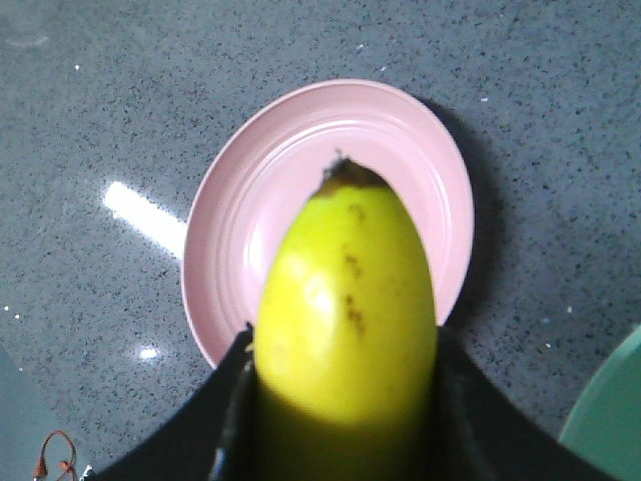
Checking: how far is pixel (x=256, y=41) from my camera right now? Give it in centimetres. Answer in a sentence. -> Along the camera's viewing axis, pixel (x=256, y=41) is 38.8 cm out.
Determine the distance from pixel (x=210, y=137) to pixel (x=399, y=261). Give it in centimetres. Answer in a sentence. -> The segment joining pixel (x=210, y=137) and pixel (x=399, y=261) has a length of 32.7 cm.
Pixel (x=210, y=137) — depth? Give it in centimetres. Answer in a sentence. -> Pixel (x=210, y=137) lies at roughly 38.4 cm from the camera.
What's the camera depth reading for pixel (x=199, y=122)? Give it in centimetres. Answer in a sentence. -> Seen from the camera, pixel (x=199, y=122) lies at a depth of 39.5 cm.
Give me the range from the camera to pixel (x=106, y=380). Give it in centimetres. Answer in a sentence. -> Pixel (x=106, y=380) lies at roughly 36.9 cm from the camera.
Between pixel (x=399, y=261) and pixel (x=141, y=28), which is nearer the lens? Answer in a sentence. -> Of pixel (x=141, y=28) and pixel (x=399, y=261), the lower depth value goes to pixel (x=399, y=261).
